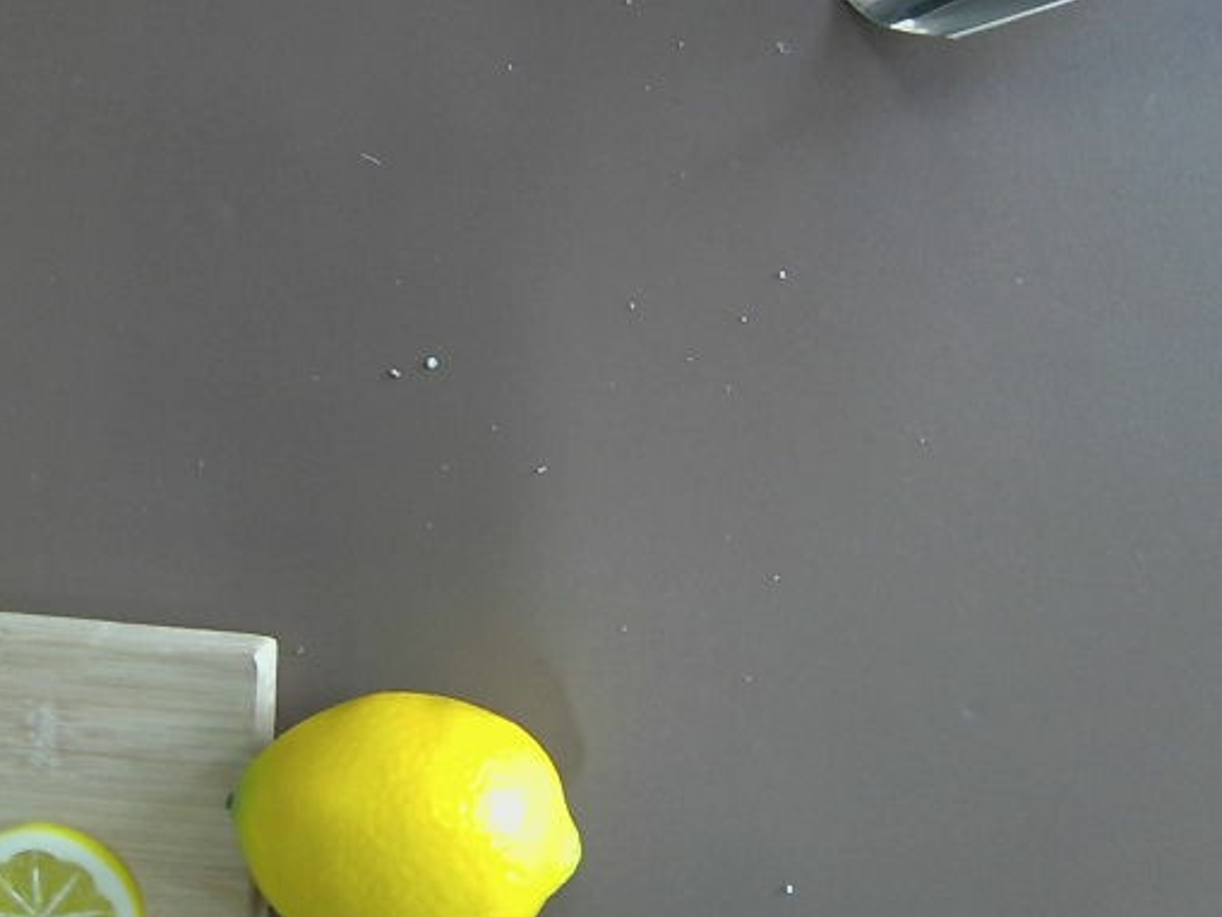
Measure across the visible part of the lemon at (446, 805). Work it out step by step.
Actual span ≈ 8.8 cm
Edge pixels: (234, 805), (565, 805)
Apparent span = 565 − 234 = 331 px
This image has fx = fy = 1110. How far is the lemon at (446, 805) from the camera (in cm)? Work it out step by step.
Distance = focal length × actual span / apparent span = 1110 × 8.8 / 331 = 29.5 cm
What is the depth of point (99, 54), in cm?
31.7
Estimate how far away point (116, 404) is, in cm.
32.6
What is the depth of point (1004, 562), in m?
0.318
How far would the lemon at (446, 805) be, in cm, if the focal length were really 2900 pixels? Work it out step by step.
Distance = focal length × actual span / apparent span = 2900 × 8.8 / 331 = 77.1 cm
